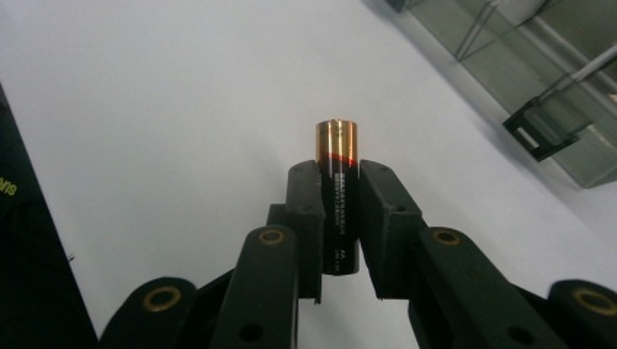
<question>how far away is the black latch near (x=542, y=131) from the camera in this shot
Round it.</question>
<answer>15 centimeters</answer>
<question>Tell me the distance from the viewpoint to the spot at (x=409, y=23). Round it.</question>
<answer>20 centimeters</answer>
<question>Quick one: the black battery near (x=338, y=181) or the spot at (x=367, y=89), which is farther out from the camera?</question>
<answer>the spot at (x=367, y=89)</answer>
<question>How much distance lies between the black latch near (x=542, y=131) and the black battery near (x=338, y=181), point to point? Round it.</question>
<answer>12 centimeters</answer>
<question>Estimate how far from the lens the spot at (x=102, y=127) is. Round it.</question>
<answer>18 centimeters</answer>
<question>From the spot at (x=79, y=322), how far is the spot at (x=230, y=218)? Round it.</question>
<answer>14 centimeters</answer>
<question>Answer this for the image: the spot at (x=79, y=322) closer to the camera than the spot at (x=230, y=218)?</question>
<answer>no</answer>
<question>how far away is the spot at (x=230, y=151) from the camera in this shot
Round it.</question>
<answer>17 centimeters</answer>
